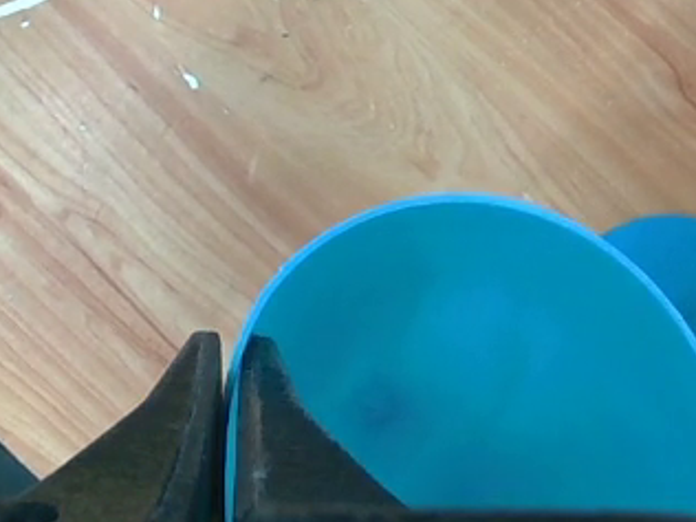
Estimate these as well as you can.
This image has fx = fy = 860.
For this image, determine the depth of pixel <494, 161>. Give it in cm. About 29 centimetres.
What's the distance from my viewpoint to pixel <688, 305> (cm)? About 30 centimetres.
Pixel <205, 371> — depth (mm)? About 124 millimetres.
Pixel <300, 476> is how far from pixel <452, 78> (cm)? About 23 centimetres.
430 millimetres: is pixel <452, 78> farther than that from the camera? Nope.
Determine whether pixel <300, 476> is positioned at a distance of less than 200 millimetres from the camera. Yep.
